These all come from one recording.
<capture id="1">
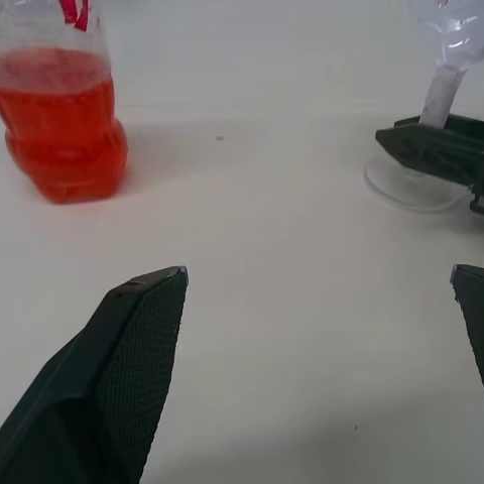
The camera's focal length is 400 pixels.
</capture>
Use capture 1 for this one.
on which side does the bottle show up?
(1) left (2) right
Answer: 1
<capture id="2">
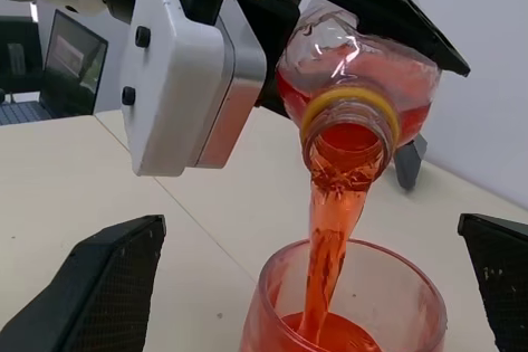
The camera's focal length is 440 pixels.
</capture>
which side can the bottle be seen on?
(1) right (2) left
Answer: 1
